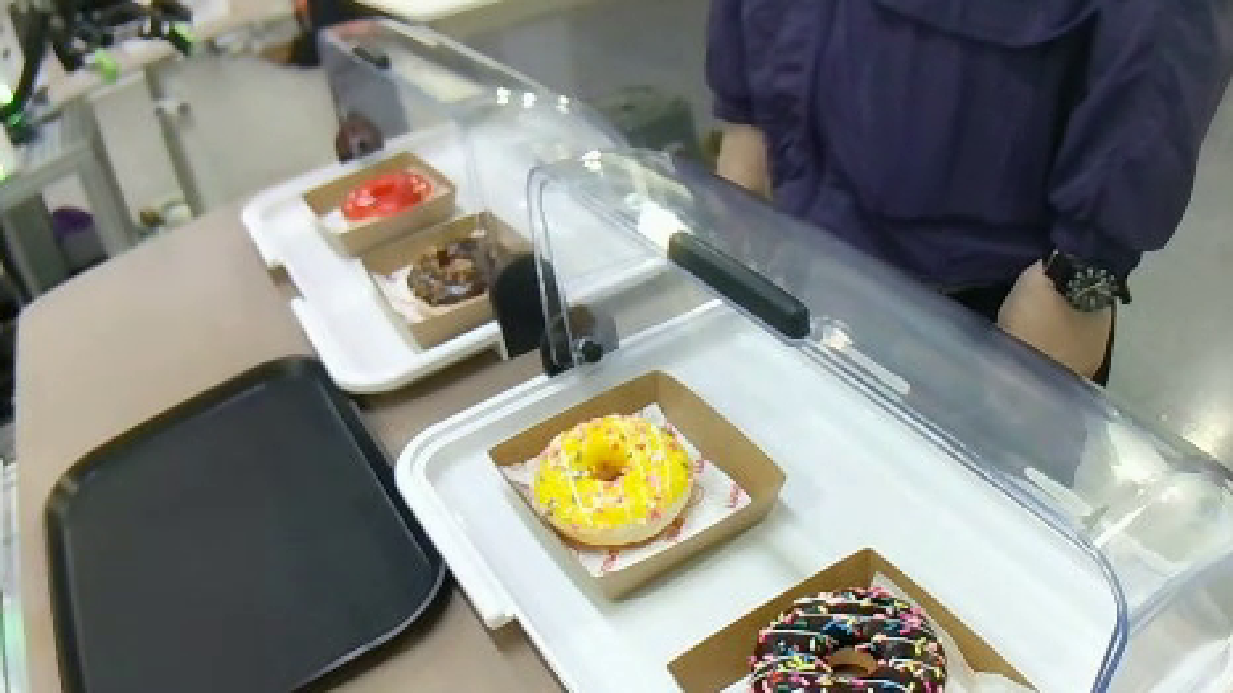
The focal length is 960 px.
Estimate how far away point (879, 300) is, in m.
0.401
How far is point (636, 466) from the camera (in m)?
0.552
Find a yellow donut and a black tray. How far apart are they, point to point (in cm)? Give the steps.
Yellow donut: pixel (615, 477), depth ≈ 56.0 cm
Black tray: pixel (239, 551), depth ≈ 57.7 cm
Difference in the image plane ≈ 26.3 cm
Depth difference = 57.7 - 56.0 = 1.7 cm
Total distance = sqrt(difference in the image plane^2 + depth difference^2) = sqrt(26.3^2 + 1.7^2) = 26.4 cm
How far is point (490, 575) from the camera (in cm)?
51.4
